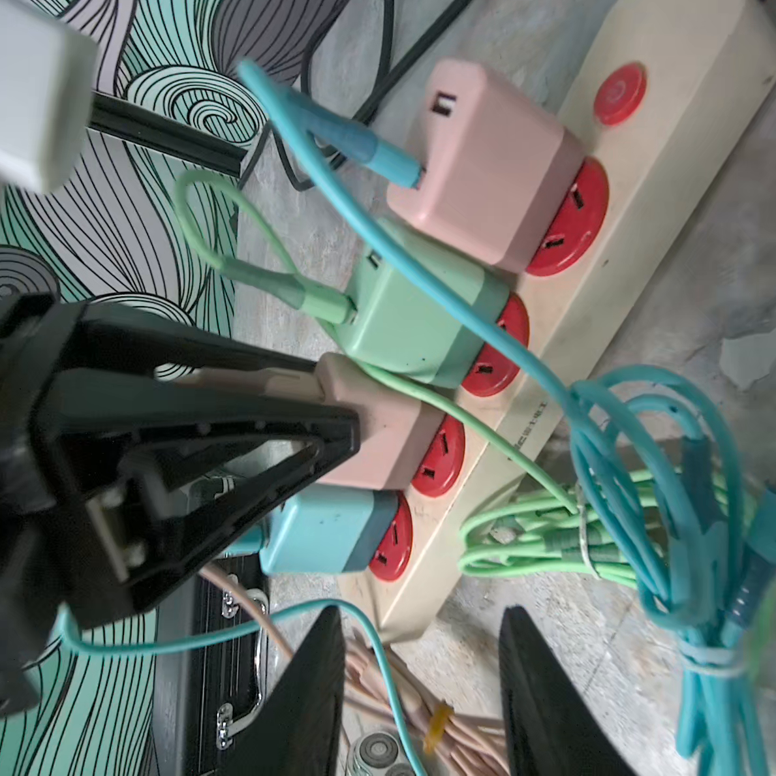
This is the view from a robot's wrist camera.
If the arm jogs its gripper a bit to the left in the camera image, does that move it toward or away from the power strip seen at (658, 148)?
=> away from
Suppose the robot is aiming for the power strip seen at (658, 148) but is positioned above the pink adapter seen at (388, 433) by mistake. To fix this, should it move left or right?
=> right
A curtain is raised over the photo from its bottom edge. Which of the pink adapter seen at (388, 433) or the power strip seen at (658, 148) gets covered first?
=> the pink adapter
